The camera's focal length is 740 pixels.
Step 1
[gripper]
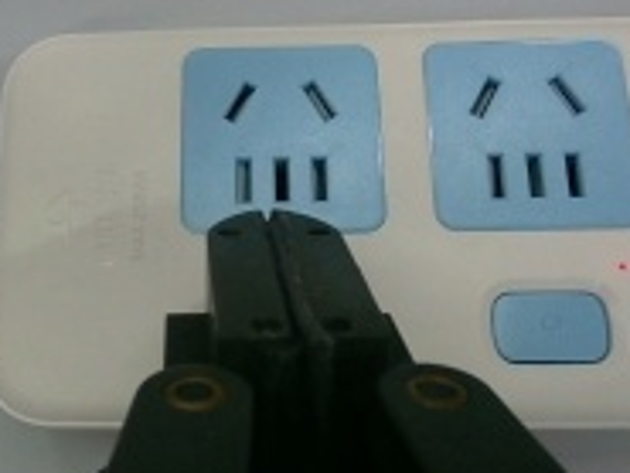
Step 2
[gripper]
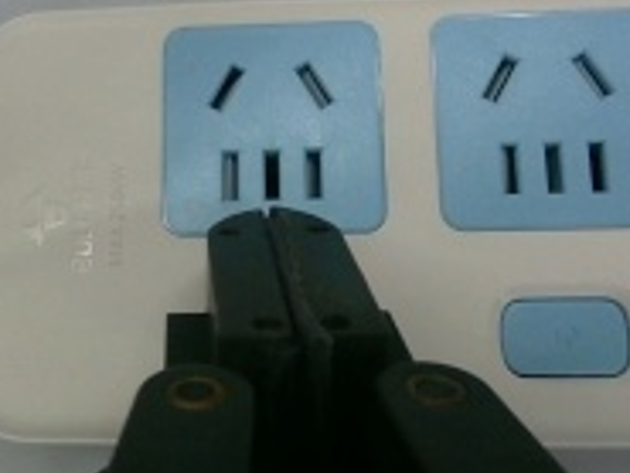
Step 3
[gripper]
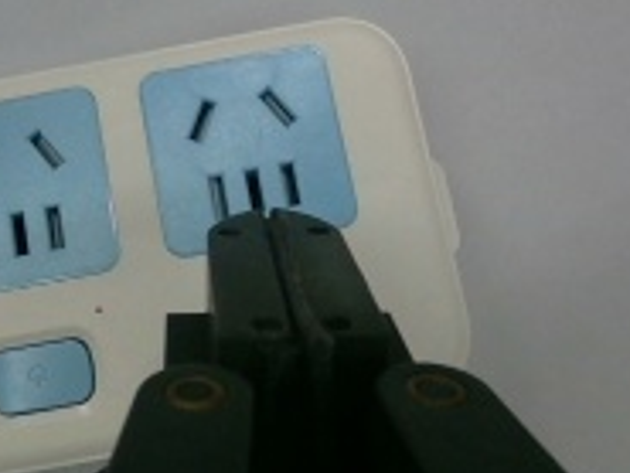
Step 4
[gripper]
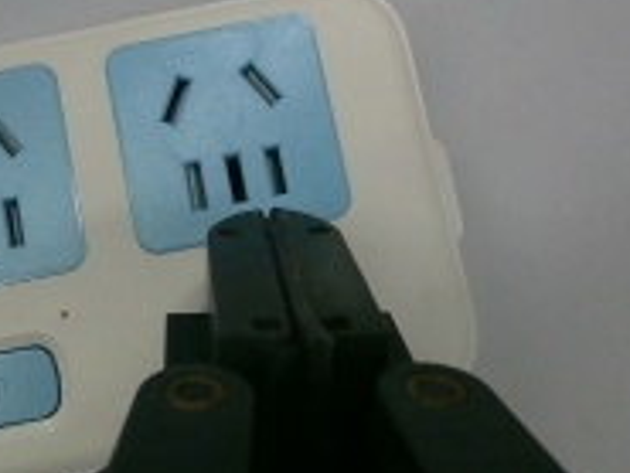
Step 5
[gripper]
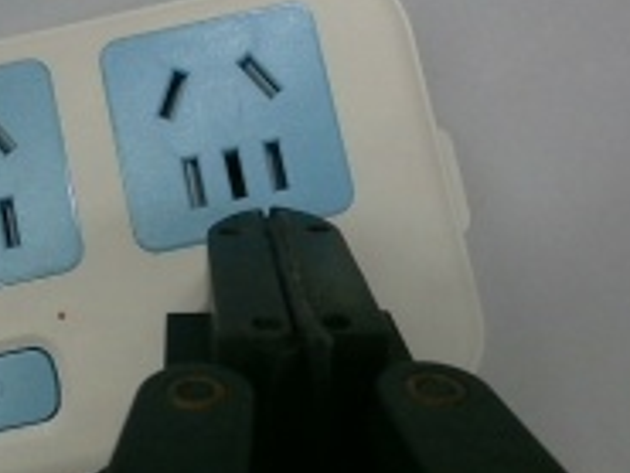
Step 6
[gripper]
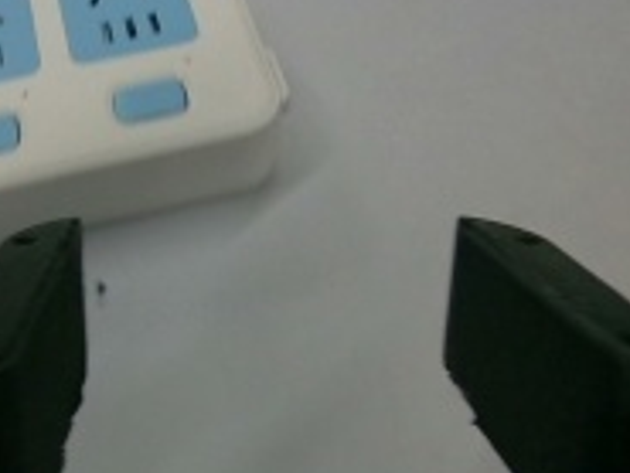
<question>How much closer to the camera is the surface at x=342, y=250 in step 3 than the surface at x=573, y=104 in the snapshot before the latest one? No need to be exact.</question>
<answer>0.06 meters</answer>
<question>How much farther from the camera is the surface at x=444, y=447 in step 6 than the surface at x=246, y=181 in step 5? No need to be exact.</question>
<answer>0.06 meters</answer>
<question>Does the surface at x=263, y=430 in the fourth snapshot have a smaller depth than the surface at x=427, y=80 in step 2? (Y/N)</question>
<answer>Y</answer>
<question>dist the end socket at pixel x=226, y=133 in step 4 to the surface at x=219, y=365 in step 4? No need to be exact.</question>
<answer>0.05 meters</answer>
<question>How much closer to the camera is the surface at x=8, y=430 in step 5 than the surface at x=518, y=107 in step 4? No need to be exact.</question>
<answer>0.05 meters</answer>
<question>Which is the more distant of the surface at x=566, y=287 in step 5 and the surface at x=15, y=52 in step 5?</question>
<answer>the surface at x=566, y=287 in step 5</answer>
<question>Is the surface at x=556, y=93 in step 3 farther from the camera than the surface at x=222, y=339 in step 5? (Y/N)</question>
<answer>Y</answer>
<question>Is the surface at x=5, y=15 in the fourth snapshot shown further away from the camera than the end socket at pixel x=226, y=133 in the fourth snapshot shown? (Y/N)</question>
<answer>Y</answer>
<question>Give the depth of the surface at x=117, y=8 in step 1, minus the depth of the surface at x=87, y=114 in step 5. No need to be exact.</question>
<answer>0.05 meters</answer>
